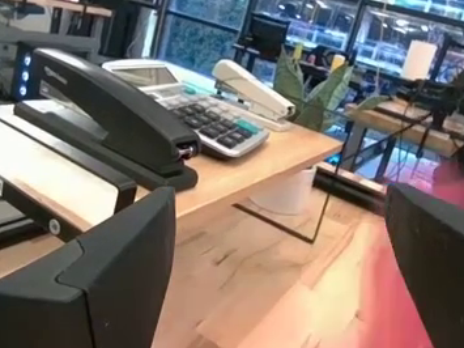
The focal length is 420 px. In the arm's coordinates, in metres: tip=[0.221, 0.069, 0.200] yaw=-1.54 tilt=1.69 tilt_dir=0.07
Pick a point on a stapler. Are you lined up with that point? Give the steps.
Stapler: at (114, 114)
Going straight down, the gripper lands: below the picture
Gap right in the picture ~ -0.091 m
Gap up in the picture ~ 0.179 m
Picture right, in the arm's axes = (cos(yaw), sin(yaw)) = (cos(-1.54), sin(-1.54)) = (0.031, -1.000)
Picture up, in the arm's axes = (-sin(yaw), cos(yaw)) = (1.000, 0.031)
Move = gap right * picture right + gap up * picture up = -0.091 * (0.031, -1.000) + 0.179 * (1.000, 0.031) = (0.176, 0.097) m
Target = tip + move = (0.221, 0.069) + (0.176, 0.097) = (0.397, 0.166) m
Distance to move = sqrt(0.176**2 + 0.097**2) = 0.201 m
Lined up (within 0.02 m)? 0.201 >= 0.02, so no
